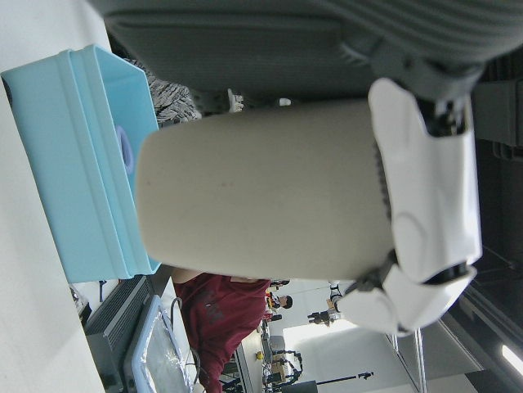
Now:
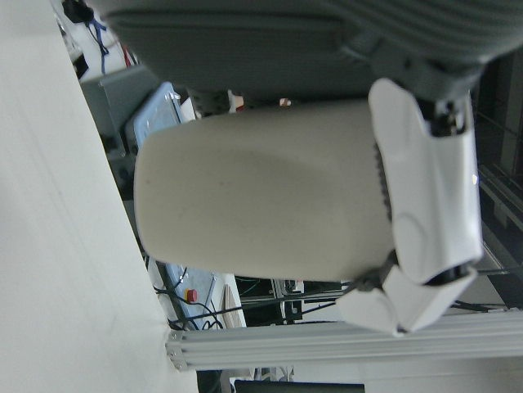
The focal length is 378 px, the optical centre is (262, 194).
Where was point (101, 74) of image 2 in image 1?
[99, 304]
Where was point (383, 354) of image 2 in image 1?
out of view
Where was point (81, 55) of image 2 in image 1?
[86, 303]
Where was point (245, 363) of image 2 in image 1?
out of view
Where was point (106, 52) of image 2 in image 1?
[103, 281]
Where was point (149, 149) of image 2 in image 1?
moved
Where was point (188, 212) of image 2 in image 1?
moved
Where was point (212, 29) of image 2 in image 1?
on the gripper
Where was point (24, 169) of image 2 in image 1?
out of view
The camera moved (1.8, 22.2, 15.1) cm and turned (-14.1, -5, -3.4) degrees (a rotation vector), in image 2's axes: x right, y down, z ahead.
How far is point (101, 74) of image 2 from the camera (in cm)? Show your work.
Match in image 1: (99, 304)
Lens distortion: small
With the camera's turn undone = (99, 304) rotated by (14.1, 5, 3.4) degrees = (139, 198)
Parallax in y = 198 - 74 = 124 px
Pixels from centre = 198 - 194 = 4 px
Depth = (focal length × move down - pixels from centre × move ahead) / parallax = (378 × 22.2 - 4 × 15.1) / 124 = (8391.6 - 60.4) / 124 = 8331.2 / 124 = 67.2 cm
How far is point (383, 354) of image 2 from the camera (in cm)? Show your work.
Match in image 1: out of view, so can't triangulate
Depth ≈ 58.6 cm
